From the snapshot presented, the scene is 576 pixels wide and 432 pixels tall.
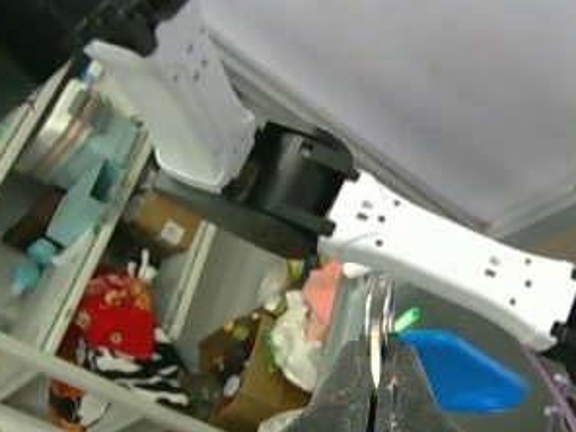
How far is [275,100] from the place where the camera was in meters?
0.85

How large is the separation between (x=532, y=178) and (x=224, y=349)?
1749mm

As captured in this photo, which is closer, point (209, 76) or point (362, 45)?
point (209, 76)

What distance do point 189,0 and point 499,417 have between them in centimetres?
53.5

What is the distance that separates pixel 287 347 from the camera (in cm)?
225.6

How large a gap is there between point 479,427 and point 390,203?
0.35m

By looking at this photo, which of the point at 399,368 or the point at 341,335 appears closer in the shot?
the point at 399,368

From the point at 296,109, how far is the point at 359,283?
37.8 centimetres

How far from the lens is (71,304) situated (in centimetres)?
219.7

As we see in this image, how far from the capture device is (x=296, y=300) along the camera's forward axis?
236.0 cm

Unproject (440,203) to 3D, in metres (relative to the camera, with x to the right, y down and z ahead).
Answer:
(0.191, -0.016, 0.943)

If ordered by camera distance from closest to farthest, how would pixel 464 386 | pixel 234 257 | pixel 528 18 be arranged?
pixel 464 386 < pixel 528 18 < pixel 234 257

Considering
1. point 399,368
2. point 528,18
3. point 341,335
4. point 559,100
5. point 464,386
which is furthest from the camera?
point 341,335

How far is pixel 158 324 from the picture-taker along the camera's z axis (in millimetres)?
2282

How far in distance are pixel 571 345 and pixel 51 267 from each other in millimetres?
2117

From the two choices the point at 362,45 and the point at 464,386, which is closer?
the point at 464,386

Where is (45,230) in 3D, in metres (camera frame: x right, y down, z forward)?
(-0.735, 0.049, 2.507)

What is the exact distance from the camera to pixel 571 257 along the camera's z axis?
0.80m

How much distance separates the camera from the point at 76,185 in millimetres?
2446

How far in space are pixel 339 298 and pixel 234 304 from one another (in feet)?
5.11

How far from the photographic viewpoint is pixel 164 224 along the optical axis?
2.50 m

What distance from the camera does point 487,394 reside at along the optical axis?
150mm

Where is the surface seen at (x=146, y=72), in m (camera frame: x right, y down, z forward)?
(-0.074, -0.077, 0.435)
